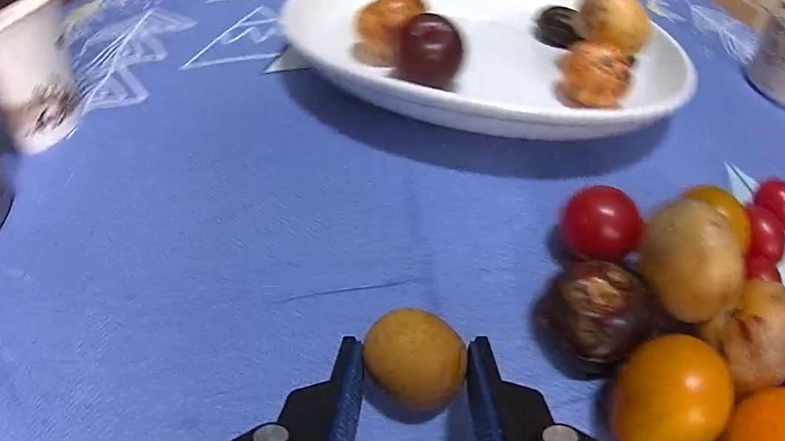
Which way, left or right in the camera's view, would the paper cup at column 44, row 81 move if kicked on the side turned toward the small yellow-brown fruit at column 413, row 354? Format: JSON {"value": "left"}
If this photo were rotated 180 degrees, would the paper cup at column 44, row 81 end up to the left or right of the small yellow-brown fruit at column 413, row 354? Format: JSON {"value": "right"}
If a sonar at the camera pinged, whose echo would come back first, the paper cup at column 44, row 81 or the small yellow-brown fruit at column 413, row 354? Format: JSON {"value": "the small yellow-brown fruit"}
